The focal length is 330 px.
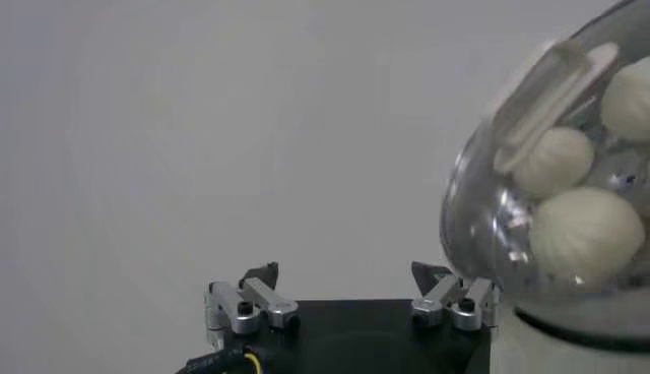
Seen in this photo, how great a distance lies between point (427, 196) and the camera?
1.942 feet

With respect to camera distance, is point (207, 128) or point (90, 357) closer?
point (207, 128)

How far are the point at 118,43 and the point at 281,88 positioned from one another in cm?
28.3

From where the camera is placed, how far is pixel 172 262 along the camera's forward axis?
0.618 meters

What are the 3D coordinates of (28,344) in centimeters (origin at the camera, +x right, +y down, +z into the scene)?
(-58.8, 30.2, 65.1)

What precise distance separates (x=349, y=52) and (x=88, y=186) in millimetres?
518

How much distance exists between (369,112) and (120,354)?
669 mm

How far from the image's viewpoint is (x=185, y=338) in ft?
2.122

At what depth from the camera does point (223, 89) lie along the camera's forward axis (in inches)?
22.14

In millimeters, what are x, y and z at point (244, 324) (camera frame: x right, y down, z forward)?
(-38, 60, 149)

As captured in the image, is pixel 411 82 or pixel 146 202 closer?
pixel 411 82

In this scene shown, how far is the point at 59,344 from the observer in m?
0.651

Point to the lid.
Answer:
(548, 173)

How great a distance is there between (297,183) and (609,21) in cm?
44.7

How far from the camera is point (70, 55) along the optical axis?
55.5 centimetres

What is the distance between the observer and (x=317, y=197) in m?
0.593

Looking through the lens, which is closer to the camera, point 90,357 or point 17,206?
point 17,206

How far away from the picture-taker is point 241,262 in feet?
2.024
